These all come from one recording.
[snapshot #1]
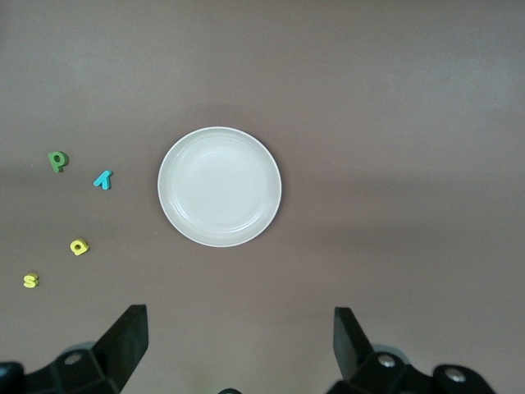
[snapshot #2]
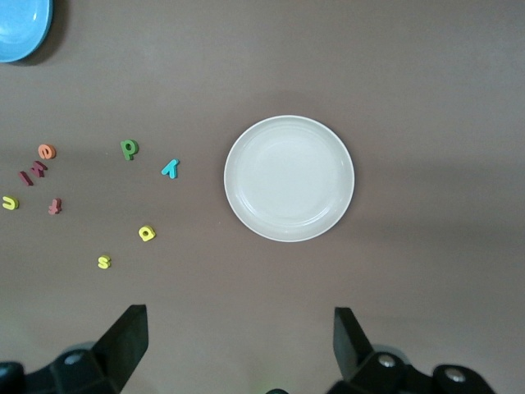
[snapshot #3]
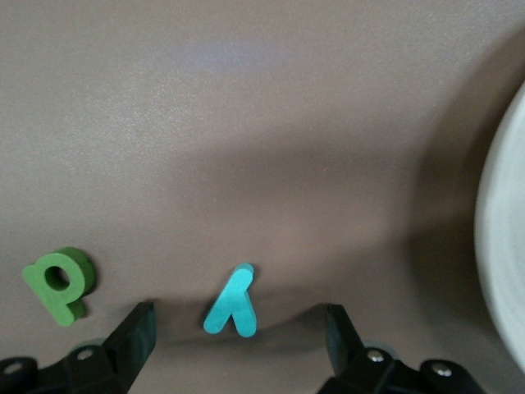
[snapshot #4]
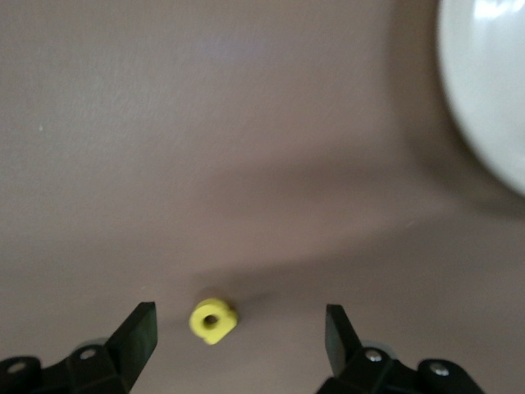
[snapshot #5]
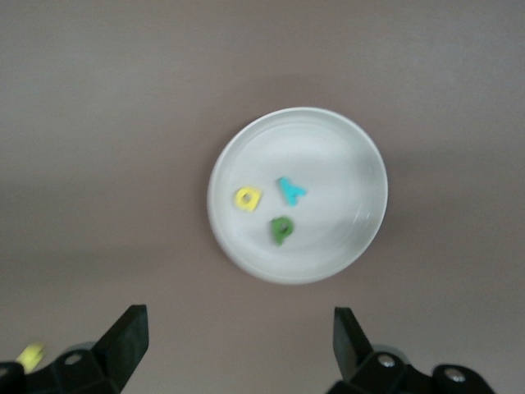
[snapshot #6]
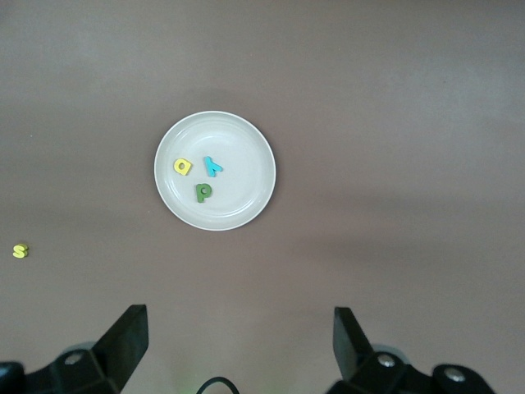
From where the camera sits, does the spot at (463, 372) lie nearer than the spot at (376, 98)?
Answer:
yes
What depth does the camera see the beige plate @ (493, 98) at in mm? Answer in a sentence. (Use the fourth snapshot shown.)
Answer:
From the look of it, the beige plate @ (493, 98) is 171 mm from the camera.
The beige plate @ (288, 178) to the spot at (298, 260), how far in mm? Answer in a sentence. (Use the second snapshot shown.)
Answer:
A string stretched from the beige plate @ (288, 178) to the spot at (298, 260) would measure 147 mm.
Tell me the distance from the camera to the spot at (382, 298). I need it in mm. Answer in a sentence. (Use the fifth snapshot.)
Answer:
The estimated depth of the spot at (382, 298) from the camera is 416 mm.
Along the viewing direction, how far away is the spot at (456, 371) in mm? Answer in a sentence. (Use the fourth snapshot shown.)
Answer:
The distance between the lens and the spot at (456, 371) is 97 mm.
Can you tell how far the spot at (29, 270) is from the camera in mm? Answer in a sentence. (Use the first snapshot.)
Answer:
The z-distance from the camera to the spot at (29, 270) is 573 mm.
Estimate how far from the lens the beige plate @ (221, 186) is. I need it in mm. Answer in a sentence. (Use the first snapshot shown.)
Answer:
Measured from the camera, the beige plate @ (221, 186) is 531 mm away.
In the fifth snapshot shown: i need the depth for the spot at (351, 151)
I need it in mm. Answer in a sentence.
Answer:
The z-distance from the camera to the spot at (351, 151) is 352 mm.
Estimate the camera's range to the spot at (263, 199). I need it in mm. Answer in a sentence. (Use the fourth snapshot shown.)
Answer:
The spot at (263, 199) appears at a camera distance of 193 mm.
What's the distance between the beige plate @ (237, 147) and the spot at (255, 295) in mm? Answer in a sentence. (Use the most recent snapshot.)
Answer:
The vector from the beige plate @ (237, 147) to the spot at (255, 295) has a length of 278 mm.
